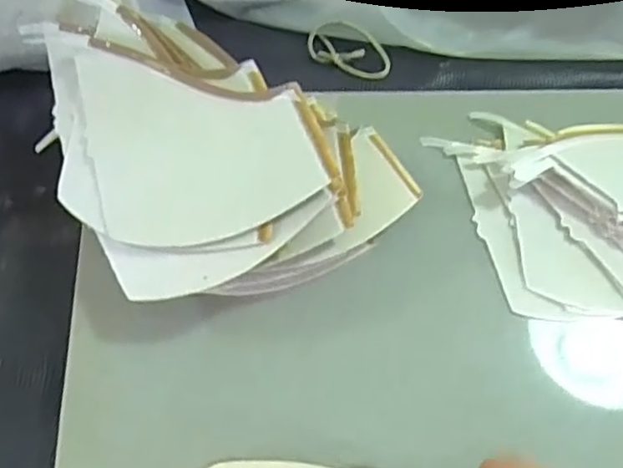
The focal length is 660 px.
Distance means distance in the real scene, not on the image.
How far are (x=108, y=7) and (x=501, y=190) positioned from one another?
0.173 m

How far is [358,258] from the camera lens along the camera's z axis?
0.872ft

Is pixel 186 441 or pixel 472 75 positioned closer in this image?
pixel 186 441

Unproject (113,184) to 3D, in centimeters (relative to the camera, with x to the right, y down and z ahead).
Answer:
(-7.1, -1.8, 23.7)

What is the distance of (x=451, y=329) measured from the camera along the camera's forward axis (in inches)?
10.12

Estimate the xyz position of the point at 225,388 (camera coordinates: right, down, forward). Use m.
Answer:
(-0.032, 0.057, 0.244)

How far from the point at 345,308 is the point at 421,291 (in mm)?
31

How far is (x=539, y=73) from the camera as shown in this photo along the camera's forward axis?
327mm

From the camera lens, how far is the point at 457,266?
267mm

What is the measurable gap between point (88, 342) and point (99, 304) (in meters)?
0.015

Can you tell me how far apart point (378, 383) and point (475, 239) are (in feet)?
0.237

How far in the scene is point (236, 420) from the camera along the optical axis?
9.45 inches

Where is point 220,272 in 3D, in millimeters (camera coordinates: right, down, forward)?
(-31, 13, 225)

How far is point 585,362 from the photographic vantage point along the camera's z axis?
4.916 ft

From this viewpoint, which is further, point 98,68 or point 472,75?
point 472,75

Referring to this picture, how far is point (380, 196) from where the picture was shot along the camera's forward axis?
26.0 centimetres

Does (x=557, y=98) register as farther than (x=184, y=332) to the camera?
Yes

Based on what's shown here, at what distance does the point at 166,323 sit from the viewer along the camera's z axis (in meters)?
0.253

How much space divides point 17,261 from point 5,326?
0.028m

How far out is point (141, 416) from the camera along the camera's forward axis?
239mm

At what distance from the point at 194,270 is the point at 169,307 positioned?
3.5 cm

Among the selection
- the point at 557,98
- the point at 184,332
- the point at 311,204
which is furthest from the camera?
the point at 557,98

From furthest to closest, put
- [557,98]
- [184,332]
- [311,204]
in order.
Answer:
[557,98] > [184,332] > [311,204]
